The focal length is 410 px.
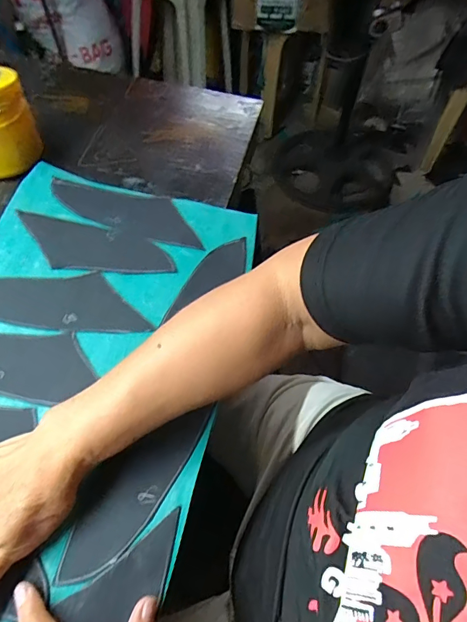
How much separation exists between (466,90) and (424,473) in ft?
4.80

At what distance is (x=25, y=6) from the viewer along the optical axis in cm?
174.3

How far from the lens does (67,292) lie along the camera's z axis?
1.431 feet

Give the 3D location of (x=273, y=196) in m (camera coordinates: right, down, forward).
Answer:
(0.156, -0.439, 1.621)

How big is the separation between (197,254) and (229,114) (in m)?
0.29

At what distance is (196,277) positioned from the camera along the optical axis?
1.468 ft

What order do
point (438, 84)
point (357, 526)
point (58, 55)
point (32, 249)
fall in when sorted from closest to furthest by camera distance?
1. point (357, 526)
2. point (32, 249)
3. point (438, 84)
4. point (58, 55)

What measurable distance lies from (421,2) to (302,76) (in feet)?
1.57

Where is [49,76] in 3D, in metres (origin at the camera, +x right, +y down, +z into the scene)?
(-0.291, -0.370, 0.677)

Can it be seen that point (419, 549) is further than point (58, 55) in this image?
No

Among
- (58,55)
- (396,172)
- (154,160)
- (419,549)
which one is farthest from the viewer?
(58,55)

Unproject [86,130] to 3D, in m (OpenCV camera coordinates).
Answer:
(-0.208, -0.253, 0.598)

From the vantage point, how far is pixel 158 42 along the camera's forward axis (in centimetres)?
183.8

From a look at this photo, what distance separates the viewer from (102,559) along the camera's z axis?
0.996 ft

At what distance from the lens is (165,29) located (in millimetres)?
1747

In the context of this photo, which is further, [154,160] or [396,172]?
[396,172]

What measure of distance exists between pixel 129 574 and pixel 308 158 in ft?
5.39

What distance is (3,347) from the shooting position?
396 mm

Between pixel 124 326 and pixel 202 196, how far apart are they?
20.9cm

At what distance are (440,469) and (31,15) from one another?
2.22 metres

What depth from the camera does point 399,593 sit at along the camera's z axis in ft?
0.62

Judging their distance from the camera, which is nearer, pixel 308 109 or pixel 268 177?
pixel 268 177

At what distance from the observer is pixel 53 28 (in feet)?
5.69
